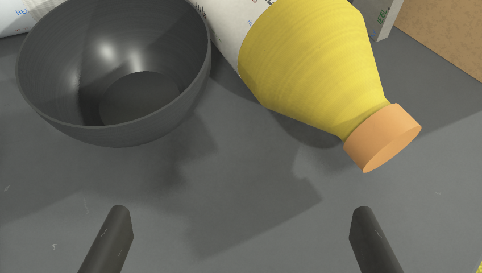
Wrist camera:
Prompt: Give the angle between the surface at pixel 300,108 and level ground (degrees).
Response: 84°

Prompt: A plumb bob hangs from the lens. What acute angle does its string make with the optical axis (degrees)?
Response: 30°

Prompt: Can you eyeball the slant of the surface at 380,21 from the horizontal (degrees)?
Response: 90°

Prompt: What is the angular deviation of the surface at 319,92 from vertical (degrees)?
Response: 36°

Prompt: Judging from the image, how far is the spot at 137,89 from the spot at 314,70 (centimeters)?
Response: 11 cm

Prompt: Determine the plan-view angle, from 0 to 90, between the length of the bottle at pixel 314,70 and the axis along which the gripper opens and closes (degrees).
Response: 59°

